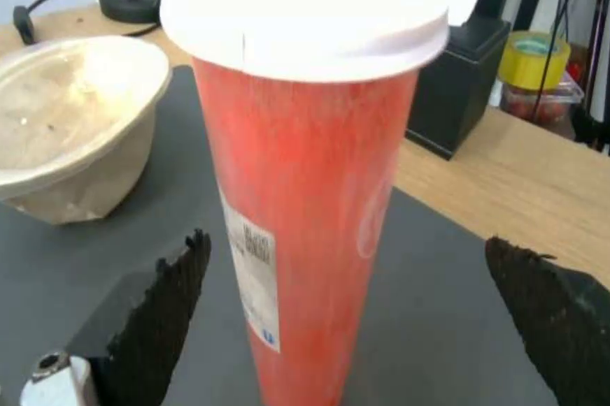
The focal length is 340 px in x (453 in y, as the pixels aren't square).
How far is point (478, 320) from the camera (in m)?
0.263
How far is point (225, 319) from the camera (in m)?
0.250
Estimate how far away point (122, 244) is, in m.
0.286
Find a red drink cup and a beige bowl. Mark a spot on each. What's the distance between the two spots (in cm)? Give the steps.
Red drink cup: pixel (309, 240), depth ~ 11.4 cm
Beige bowl: pixel (57, 127), depth ~ 32.0 cm
Offset in the image plane ~ 26.3 cm
Depth offset = 32.0 - 11.4 = 20.6 cm
Straight-line distance = sqrt(offset in the image plane**2 + depth offset**2) = sqrt(26.3**2 + 20.6**2) = 33.4 cm
